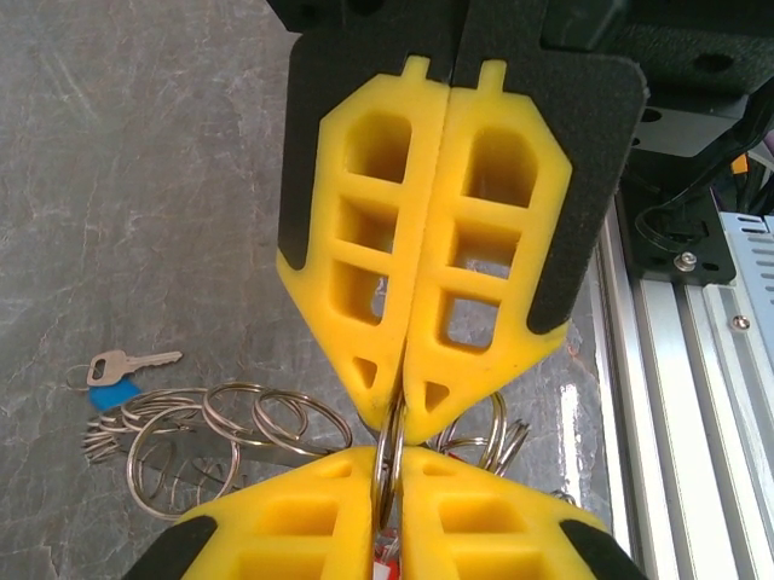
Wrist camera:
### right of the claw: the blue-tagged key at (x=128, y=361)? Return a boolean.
False

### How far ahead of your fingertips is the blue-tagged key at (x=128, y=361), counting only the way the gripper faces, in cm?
16.8 cm

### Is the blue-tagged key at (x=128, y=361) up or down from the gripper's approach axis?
Down

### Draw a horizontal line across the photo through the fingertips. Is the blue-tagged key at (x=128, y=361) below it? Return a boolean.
False

